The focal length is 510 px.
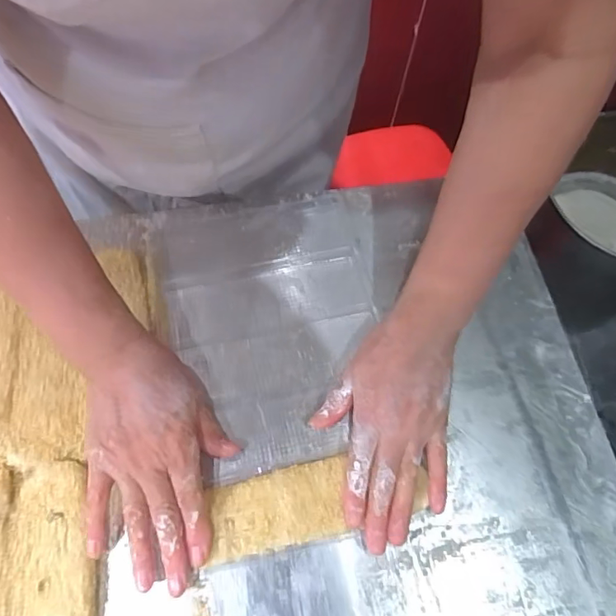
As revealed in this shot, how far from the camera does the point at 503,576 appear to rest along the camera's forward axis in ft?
1.318

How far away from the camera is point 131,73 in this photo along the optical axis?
364mm

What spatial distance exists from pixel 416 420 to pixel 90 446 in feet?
0.823

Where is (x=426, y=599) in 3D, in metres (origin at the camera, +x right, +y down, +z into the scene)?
(0.090, 0.222, 0.396)

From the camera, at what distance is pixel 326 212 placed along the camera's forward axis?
52.0 centimetres

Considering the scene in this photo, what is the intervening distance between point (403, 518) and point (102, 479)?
0.228m

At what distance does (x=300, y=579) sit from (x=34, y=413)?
25.5 centimetres

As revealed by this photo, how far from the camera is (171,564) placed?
0.377 meters

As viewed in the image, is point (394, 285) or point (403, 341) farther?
point (394, 285)

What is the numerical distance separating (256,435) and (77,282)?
0.190 metres

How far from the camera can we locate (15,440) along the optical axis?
419mm

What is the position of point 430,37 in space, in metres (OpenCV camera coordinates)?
(0.228, -0.506, 0.932)

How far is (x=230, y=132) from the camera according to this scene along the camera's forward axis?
1.411 feet

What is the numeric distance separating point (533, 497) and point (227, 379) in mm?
274

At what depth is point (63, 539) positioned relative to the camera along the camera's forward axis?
390mm

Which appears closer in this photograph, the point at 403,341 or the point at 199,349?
the point at 403,341

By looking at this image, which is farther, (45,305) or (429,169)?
(429,169)

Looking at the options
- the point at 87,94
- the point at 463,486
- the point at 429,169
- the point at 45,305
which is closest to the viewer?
the point at 45,305

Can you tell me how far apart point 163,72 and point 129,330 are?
0.624 feet

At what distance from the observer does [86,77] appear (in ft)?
1.213

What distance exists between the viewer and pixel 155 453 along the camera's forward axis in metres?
0.379

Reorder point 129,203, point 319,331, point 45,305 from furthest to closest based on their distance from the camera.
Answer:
point 129,203, point 319,331, point 45,305

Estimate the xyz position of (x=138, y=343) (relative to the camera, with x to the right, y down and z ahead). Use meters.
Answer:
(-0.128, 0.026, 0.382)
